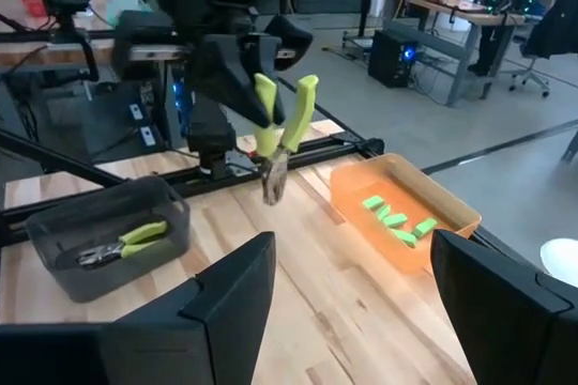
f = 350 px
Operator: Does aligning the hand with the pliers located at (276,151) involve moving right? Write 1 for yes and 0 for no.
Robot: 0
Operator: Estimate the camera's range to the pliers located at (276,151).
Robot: 31.6cm
